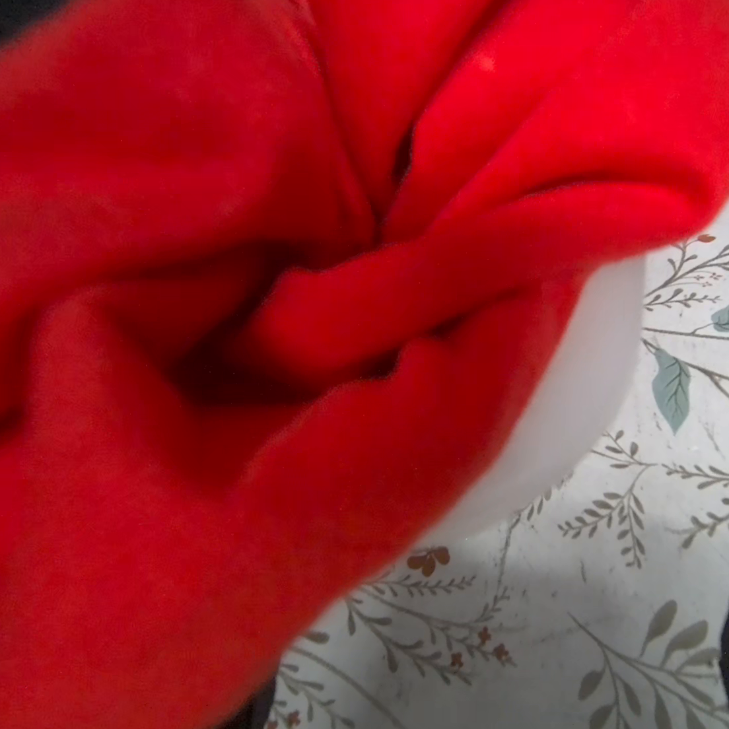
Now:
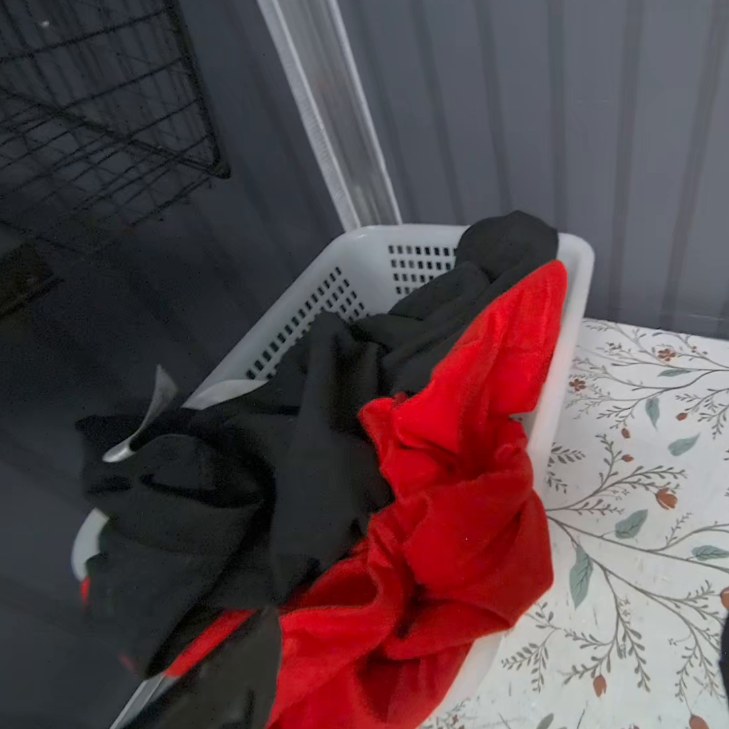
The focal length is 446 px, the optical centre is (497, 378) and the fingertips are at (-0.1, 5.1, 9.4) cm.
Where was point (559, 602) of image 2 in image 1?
[644, 428]
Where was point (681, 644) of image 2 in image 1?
out of view
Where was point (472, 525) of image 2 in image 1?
out of view
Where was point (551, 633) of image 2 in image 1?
[640, 473]
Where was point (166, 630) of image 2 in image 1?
out of view
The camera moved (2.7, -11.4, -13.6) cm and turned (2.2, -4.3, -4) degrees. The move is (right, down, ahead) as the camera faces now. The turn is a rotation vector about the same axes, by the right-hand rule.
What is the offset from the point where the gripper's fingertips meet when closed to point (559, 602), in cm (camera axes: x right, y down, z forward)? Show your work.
Match in image 1: (644, 428)
Lens distortion: small, but non-square pixels can throw off triangulation
Depth ≈ 30.5 cm
Right of the camera ≈ 4.2 cm
Down from the camera ≈ 14.3 cm
From the fingertips = (right, down, depth) − fingertips = (4.2, 14.3, 30.5) − (-0.1, 5.1, 9.4) = (4.3, 9.2, 21.1) cm
Between the fingers? no
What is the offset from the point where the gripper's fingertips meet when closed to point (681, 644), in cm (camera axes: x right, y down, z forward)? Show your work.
Match in image 1: out of view, so can't triangulate
Depth ≈ 28.0 cm
Right of the camera ≈ 11.6 cm
Down from the camera ≈ 15.7 cm
From the fingertips = (right, down, depth) − fingertips = (11.6, 15.7, 28.0) − (-0.1, 5.1, 9.4) = (11.7, 10.6, 18.6) cm
Between the fingers? no
